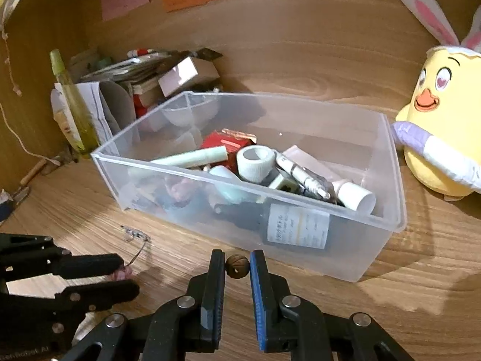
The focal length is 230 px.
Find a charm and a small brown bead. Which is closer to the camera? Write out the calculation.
Charm: at (123, 272), depth ≈ 16.8 cm
Small brown bead: at (237, 265), depth ≈ 11.9 cm
Comparison: 11.9 < 16.8
Closer: small brown bead
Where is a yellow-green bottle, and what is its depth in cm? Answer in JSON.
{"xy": [69, 99], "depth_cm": 28.6}
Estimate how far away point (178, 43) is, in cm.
33.5
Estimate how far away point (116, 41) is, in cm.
36.4
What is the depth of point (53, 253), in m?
0.131
